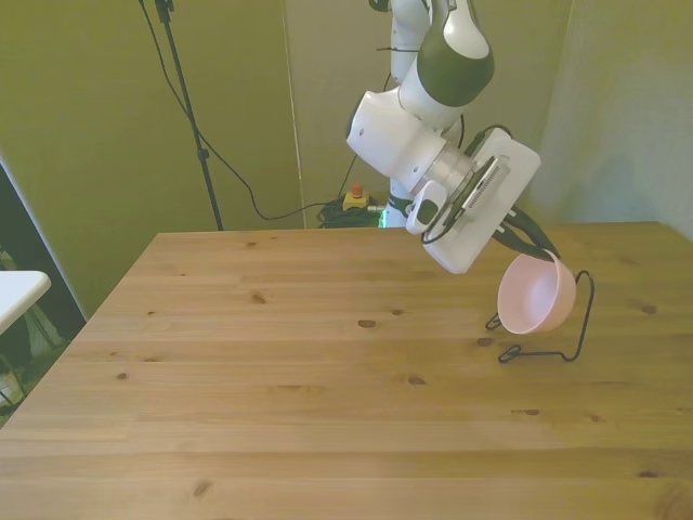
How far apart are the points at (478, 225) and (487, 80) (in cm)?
18.3
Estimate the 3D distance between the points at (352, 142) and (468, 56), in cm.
17.5
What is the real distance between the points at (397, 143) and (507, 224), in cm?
18.8
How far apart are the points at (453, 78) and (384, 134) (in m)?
0.105
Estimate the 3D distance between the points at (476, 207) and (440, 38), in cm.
21.6
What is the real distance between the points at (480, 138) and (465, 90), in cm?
8.8
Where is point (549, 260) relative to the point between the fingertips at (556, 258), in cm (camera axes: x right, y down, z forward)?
-1.4, 0.3, -1.1
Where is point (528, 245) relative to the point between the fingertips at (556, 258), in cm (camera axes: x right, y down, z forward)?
-4.3, -1.8, -1.1
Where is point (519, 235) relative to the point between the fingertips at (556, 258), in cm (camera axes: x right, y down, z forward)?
-5.6, -3.1, -1.1
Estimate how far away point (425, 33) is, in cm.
72.2
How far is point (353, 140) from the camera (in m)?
0.578
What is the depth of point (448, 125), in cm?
60.0
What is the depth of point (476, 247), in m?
0.583
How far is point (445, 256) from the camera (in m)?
0.579
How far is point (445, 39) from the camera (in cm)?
51.7
